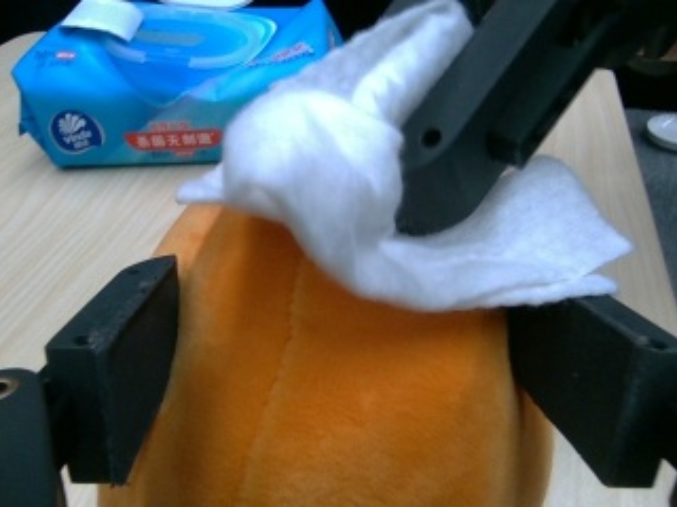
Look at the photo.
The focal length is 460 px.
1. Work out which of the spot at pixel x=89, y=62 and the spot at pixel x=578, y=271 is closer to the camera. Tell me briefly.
The spot at pixel x=578, y=271 is closer to the camera.
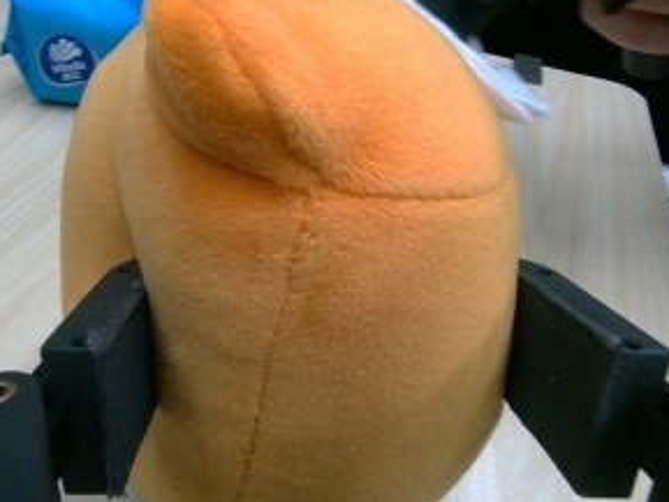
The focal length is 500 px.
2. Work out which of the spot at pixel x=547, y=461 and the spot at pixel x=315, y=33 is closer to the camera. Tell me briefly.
The spot at pixel x=315, y=33 is closer to the camera.
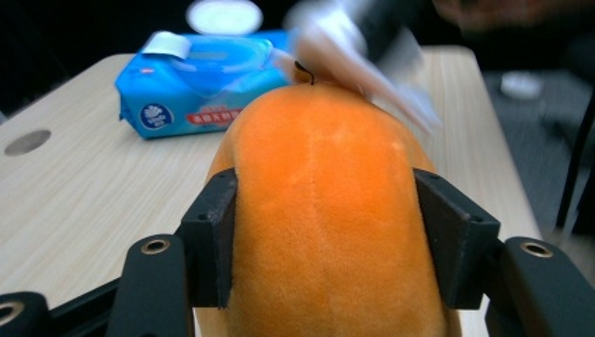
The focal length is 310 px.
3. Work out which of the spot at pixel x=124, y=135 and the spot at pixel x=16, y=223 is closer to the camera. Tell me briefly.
The spot at pixel x=16, y=223 is closer to the camera.
